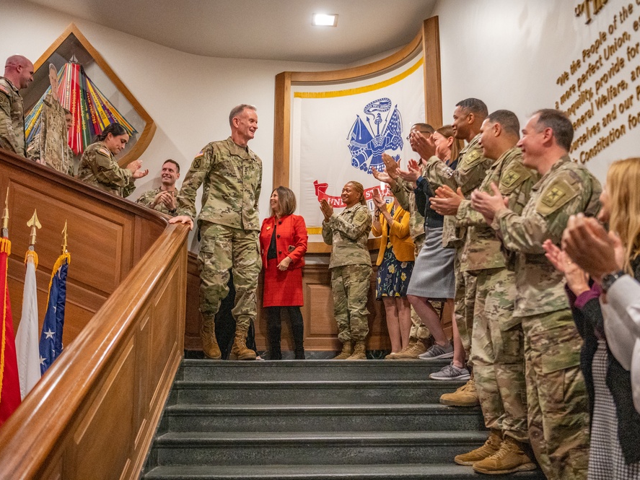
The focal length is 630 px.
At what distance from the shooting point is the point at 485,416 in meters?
2.79

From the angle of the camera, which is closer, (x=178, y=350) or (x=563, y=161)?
(x=563, y=161)

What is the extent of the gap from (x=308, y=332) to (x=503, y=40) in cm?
298

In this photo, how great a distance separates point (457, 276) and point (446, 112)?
2394 mm

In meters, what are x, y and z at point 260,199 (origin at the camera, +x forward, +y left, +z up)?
(6.27, 0.58, 0.40)

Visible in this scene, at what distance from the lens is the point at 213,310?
4.18 m

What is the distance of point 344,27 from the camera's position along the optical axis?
6.07 m

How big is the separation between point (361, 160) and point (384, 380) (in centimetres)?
298

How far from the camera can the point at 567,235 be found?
4.48 ft

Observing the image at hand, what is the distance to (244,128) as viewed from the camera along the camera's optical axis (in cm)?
456

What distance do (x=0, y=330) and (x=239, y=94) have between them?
4.21m

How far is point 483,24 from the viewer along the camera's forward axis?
445 cm

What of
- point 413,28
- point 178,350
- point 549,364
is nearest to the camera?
point 549,364

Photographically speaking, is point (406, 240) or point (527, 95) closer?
point (527, 95)

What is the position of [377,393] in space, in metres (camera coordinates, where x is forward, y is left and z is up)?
(3.47, -0.32, -0.84)

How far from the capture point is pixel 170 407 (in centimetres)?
317

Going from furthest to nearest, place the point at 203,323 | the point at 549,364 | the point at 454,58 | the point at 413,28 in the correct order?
the point at 413,28 > the point at 454,58 > the point at 203,323 > the point at 549,364

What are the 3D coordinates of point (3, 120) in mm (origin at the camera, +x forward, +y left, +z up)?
(4245, 2114, 801)

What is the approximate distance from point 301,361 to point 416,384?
0.70 metres

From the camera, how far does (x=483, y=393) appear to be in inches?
110

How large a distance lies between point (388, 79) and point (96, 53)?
110 inches

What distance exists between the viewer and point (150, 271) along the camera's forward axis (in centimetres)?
282

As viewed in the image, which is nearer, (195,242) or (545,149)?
(545,149)
